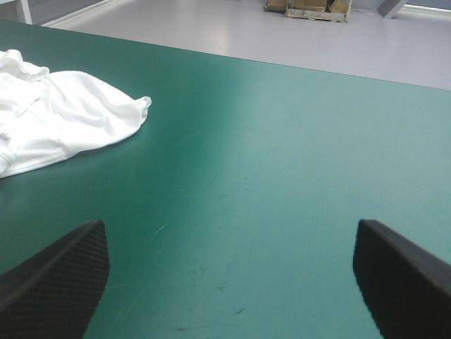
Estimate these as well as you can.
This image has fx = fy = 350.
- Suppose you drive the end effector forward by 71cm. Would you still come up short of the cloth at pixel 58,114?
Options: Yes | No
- No
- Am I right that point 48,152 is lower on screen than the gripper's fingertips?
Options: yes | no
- no
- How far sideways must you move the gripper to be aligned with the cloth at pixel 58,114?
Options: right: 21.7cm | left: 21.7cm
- left: 21.7cm
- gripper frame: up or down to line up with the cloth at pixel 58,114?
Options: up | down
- down
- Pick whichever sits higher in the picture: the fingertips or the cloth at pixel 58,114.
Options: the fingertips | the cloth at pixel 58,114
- the cloth at pixel 58,114
